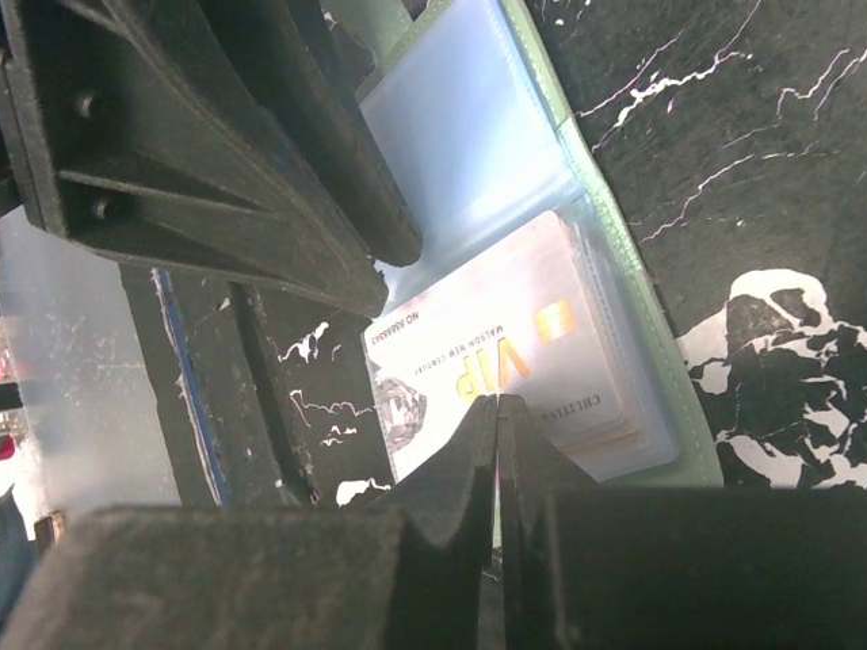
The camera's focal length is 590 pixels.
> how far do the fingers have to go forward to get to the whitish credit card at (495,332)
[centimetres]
Around 2.2 centimetres to go.
